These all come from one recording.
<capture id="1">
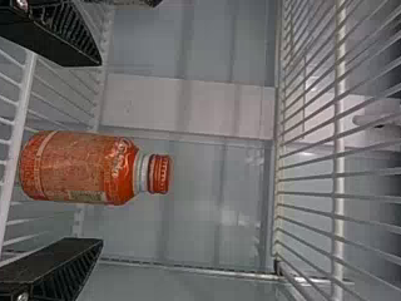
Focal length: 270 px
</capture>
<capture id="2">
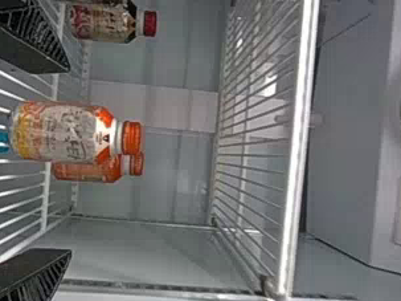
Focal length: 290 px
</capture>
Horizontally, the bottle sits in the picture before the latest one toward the left.
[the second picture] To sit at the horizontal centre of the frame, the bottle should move right.
